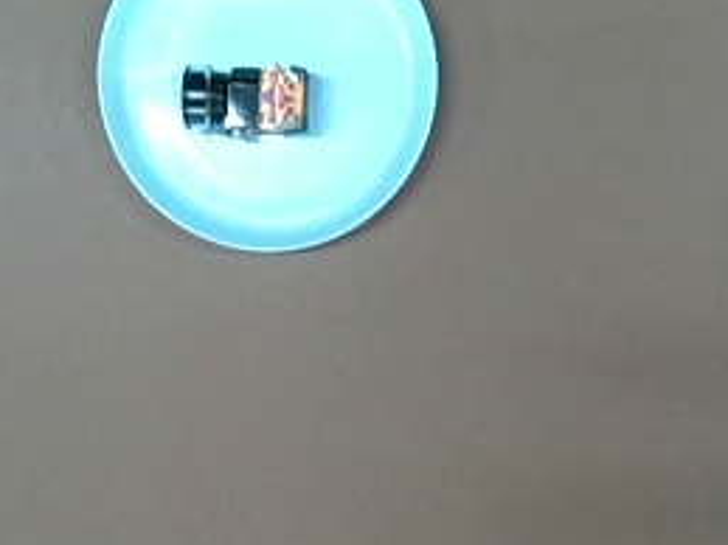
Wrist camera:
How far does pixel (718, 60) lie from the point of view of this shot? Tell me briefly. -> That's 0.611 metres.
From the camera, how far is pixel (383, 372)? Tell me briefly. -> I'd say 0.631 metres.
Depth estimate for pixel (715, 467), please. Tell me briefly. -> 0.623 metres or so.
